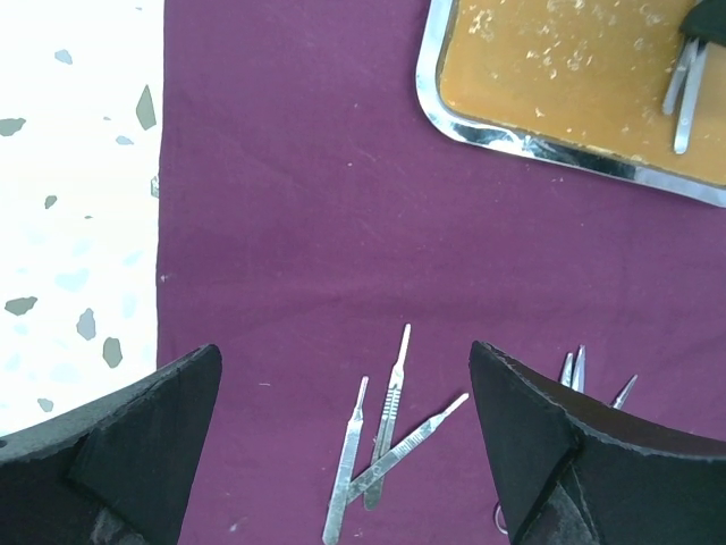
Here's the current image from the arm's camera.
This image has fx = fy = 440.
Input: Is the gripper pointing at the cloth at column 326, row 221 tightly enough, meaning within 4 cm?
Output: no
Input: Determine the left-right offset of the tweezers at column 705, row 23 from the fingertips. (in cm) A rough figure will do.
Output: 22 right
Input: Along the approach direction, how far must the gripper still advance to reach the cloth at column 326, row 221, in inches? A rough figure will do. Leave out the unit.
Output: 5
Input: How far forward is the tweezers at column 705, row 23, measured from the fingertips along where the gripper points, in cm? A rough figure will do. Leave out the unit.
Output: 21
